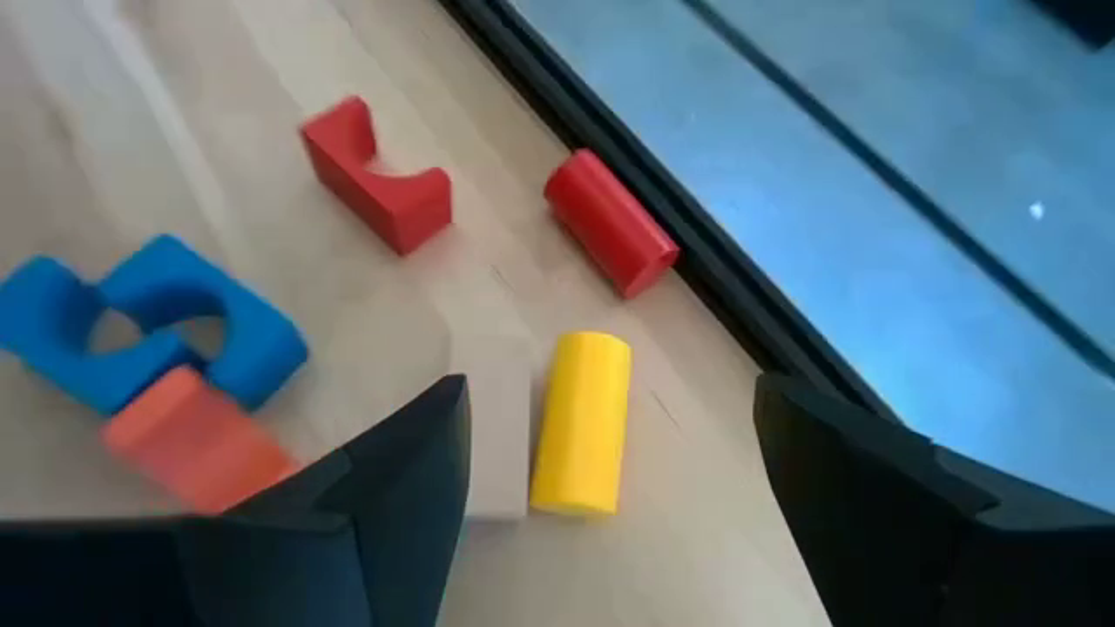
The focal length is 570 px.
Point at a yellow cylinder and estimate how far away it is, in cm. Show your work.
Position in the image: (581, 424)
Endpoints: (573, 514), (590, 332)
Size in pixels = sqrt((590 - 573)^2 + (514 - 332)^2) = 183 px
True size ≈ 6.3 cm
Depth = focal length * true size / size in pixels = 570 * 6.3 / 183 = 19.6 cm
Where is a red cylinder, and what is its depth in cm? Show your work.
Position in the image: (608, 222)
Endpoints: (557, 169), (656, 279)
Size in pixels = sqrt((656 - 557)^2 + (279 - 169)^2) = 148 px
True size ≈ 6.4 cm
Depth = focal length * true size / size in pixels = 570 * 6.4 / 148 = 24.6 cm
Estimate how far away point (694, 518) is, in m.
0.211
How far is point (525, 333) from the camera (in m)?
0.235
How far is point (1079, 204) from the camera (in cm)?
158.7
